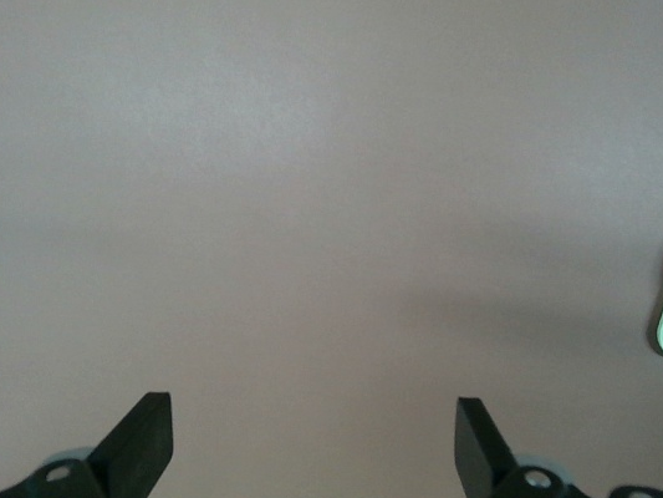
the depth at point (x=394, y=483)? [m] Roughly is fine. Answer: 0.62m
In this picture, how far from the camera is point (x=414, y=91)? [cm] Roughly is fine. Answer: 53cm
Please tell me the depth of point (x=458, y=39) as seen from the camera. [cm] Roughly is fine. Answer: 52cm
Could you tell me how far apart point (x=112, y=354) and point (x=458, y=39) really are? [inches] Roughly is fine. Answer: 22in
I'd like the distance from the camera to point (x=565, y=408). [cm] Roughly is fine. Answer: 58cm
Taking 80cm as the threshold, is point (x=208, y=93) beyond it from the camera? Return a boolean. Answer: false
